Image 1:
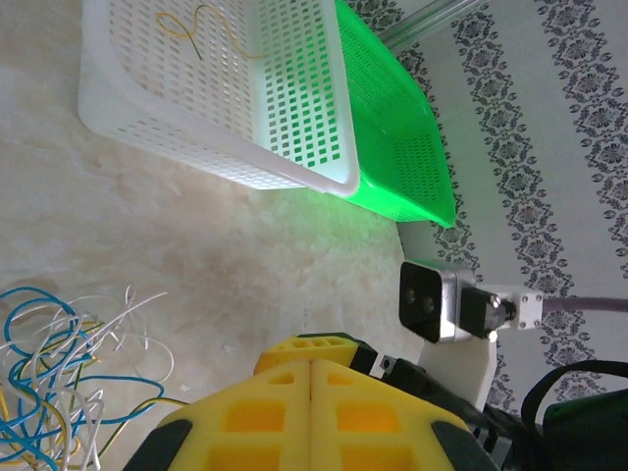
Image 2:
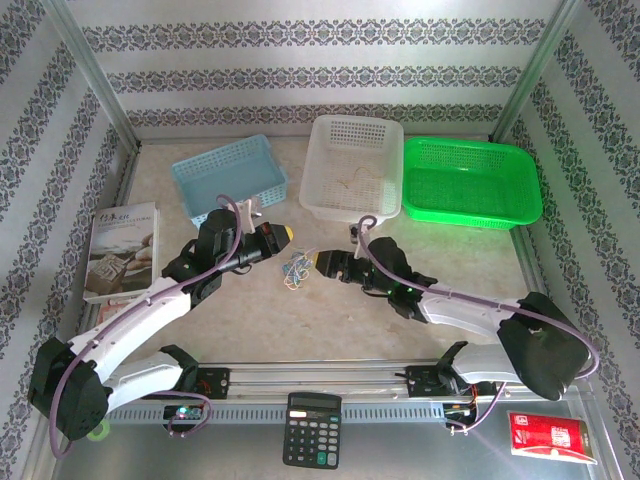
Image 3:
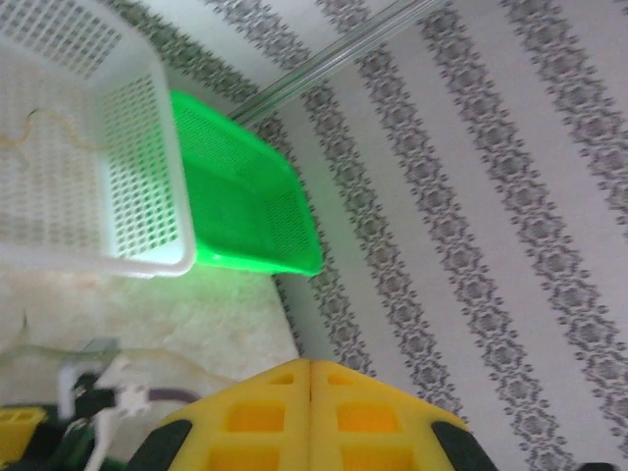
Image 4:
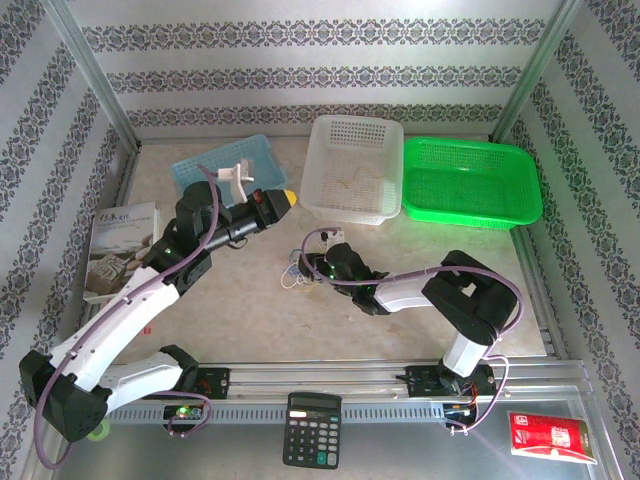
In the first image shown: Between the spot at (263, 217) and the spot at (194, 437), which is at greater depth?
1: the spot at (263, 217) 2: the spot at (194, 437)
1
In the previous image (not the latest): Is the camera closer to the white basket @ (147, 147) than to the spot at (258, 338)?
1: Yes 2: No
1
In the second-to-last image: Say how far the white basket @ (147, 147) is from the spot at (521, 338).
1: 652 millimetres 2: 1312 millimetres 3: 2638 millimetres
1
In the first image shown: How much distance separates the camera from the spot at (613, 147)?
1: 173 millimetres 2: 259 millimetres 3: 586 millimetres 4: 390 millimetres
3
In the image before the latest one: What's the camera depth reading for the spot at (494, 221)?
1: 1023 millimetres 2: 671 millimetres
2
